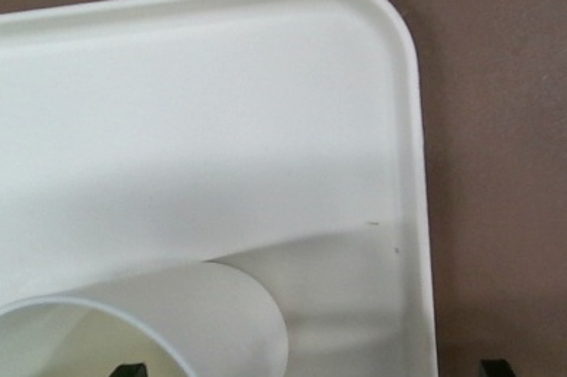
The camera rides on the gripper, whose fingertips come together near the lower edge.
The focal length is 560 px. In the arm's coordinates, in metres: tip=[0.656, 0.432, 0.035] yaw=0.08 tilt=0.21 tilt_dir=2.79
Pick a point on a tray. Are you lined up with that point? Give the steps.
Tray: at (75, 146)
Spot straight below the gripper: (337, 333)
Error right in the picture ≈ -0.101 m
Error up in the picture ≈ 0.067 m
Picture right, in the arm's axes = (cos(yaw), sin(yaw)) = (cos(0.08), sin(0.08)) = (0.997, 0.080)
Picture up, in the arm's axes = (-sin(yaw), cos(yaw)) = (-0.080, 0.997)
Move = error right * picture right + error up * picture up = -0.101 * (0.997, 0.080) + 0.067 * (-0.080, 0.997) = (-0.106, 0.059) m
New position = tip + move = (0.656, 0.432) + (-0.106, 0.059) = (0.550, 0.491) m
Distance to move = sqrt((-0.106)^2 + 0.059^2) = 0.121 m
Lined up (within 0.02 m)? 0.121 >= 0.02, so no
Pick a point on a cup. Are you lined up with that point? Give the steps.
Cup: at (204, 324)
Spot straight below the gripper: (337, 333)
Error right in the picture ≈ -0.023 m
Error up in the picture ≈ 0.020 m
Picture right, in the arm's axes = (cos(yaw), sin(yaw)) = (cos(0.08), sin(0.08)) = (0.997, 0.080)
Picture up, in the arm's axes = (-sin(yaw), cos(yaw)) = (-0.080, 0.997)
Move = error right * picture right + error up * picture up = -0.023 * (0.997, 0.080) + 0.020 * (-0.080, 0.997) = (-0.025, 0.018) m
New position = tip + move = (0.656, 0.432) + (-0.025, 0.018) = (0.631, 0.450) m
Distance to move = sqrt((-0.025)^2 + 0.018^2) = 0.031 m
Lined up (within 0.02 m)? 0.031 >= 0.02, so no
